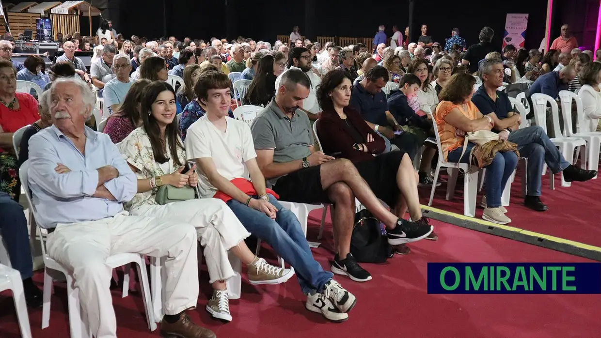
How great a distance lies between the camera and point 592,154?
5488 millimetres

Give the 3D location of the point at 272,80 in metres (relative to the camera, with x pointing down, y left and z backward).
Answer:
(-0.78, 0.25, -5.13)

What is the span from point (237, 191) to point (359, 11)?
17.3 meters

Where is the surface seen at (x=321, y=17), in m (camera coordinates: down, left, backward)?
(-4.83, -0.66, -18.59)

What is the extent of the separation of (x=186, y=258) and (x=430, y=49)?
10.3 metres

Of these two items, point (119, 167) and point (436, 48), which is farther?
point (436, 48)

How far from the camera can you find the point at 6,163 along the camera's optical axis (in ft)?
10.5

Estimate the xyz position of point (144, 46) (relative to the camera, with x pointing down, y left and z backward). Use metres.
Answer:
(-2.42, 3.07, -11.47)

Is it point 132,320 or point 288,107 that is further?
point 288,107

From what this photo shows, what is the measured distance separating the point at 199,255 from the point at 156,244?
0.77 m

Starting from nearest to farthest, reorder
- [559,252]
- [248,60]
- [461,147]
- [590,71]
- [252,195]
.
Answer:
[252,195] < [559,252] < [461,147] < [590,71] < [248,60]

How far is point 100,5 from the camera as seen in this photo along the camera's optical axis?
21922mm

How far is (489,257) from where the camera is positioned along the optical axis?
11.4 feet

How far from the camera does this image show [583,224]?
13.7ft

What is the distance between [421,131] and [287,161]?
2029 millimetres

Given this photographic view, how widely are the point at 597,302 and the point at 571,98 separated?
331 centimetres

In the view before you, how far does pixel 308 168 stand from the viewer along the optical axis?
10.6ft

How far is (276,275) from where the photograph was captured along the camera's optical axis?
2.84 metres

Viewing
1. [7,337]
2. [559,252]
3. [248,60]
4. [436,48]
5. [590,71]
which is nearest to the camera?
[7,337]

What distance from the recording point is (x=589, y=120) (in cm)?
568

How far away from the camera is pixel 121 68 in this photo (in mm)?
4957

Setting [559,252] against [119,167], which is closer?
[119,167]

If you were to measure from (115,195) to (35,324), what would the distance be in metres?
0.69
